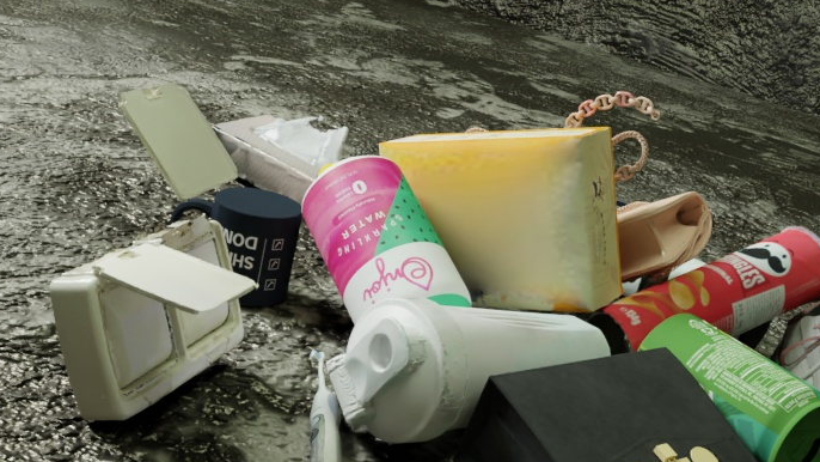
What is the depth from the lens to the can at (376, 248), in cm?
85.7
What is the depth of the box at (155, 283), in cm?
68.7
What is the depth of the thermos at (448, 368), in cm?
76.7
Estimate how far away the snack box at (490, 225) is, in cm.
92.2
